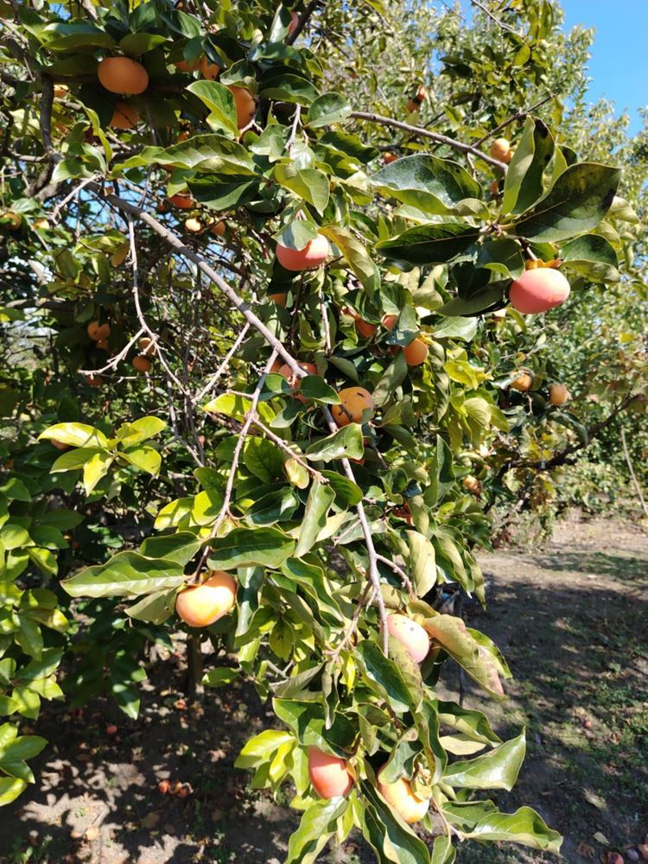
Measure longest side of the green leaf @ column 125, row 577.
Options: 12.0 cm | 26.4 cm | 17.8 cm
12.0 cm

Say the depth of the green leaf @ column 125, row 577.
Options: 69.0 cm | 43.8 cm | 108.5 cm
69.0 cm

